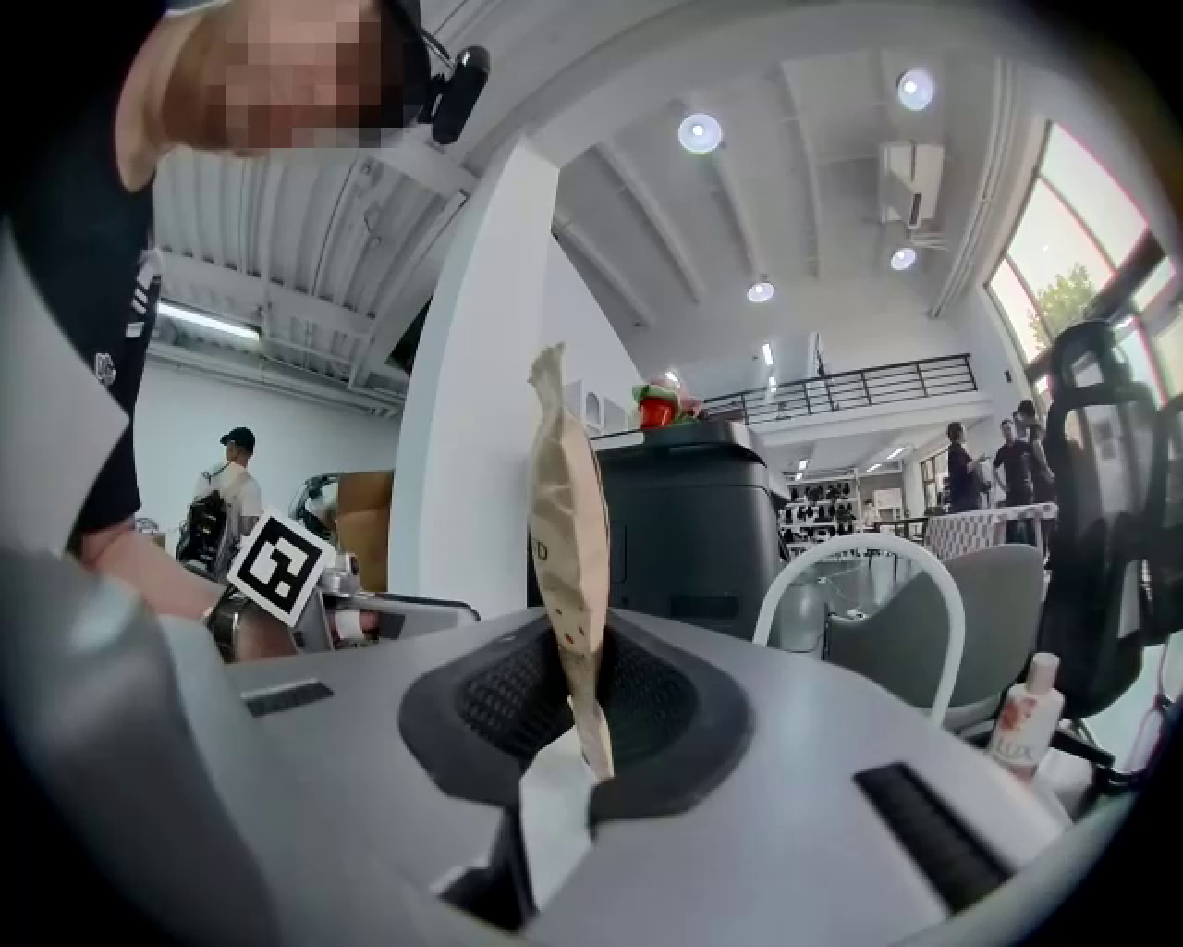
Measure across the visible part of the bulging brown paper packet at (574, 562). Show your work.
Physical span ~ 2.3 cm
Edge pixels: (535, 565), (607, 560)
Apparent span = sqrt((607 - 535)**2 + (565 - 560)**2) = 72 px
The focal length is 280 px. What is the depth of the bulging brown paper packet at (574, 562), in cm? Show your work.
Depth = focal length * physical span / apparent span = 280 * 2.3 / 72 = 8.9 cm
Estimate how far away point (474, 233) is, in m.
0.57
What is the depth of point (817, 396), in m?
4.34
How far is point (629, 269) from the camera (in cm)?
455.3
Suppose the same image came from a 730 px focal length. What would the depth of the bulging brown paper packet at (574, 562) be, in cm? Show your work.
Depth = focal length * physical span / apparent span = 730 * 2.3 / 72 = 23.3 cm
